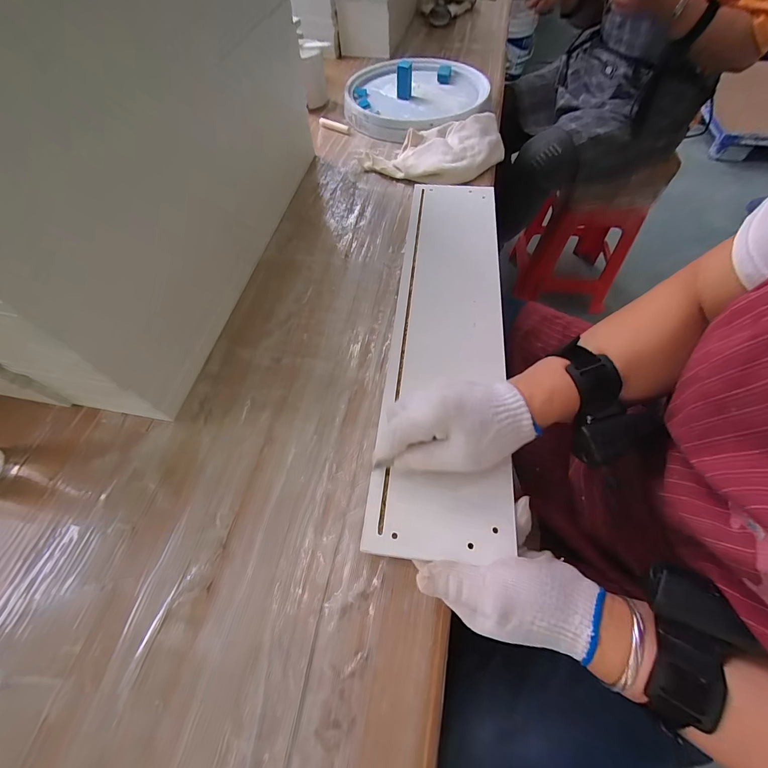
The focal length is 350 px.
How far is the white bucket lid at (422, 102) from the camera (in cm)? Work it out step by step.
Edge pixels: (347, 122), (481, 72)
Actual size ≈ 30.4 cm
Size in pixels = √((481 − 347)² + (122 − 72)²) = 143 px
Distance from the camera = focal length × actual size ÷ size in pixels = 350 × 30.4 ÷ 143 = 74.4 cm
